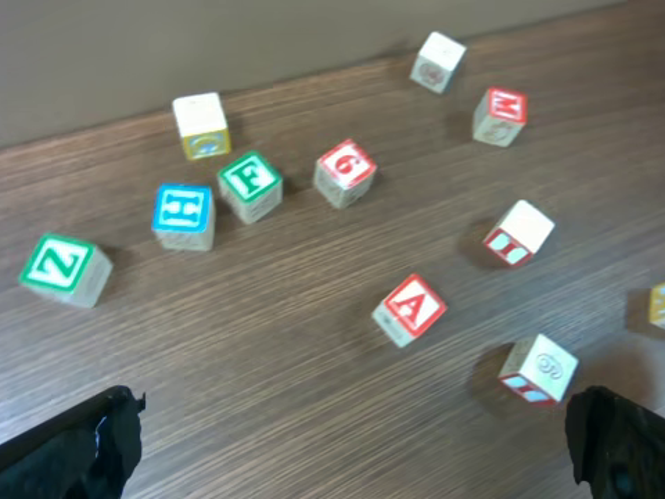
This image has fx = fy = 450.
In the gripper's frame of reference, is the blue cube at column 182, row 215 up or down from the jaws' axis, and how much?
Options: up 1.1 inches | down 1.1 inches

down 1.1 inches

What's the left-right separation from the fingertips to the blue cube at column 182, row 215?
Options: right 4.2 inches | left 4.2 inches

left 4.2 inches

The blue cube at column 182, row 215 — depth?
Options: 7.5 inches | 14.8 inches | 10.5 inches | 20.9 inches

10.5 inches

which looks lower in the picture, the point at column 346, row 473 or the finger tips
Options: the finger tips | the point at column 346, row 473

the point at column 346, row 473

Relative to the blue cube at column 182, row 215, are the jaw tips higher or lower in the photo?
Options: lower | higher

lower

